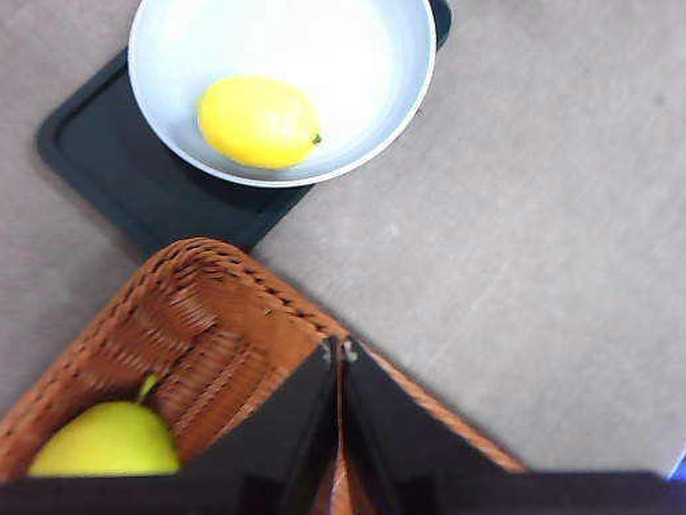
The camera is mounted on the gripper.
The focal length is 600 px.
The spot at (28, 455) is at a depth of 32.1 cm.
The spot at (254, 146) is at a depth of 36.3 cm.
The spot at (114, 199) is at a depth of 40.5 cm.
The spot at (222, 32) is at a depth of 43.6 cm.
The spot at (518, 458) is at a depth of 36.3 cm.
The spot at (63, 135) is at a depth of 41.7 cm.
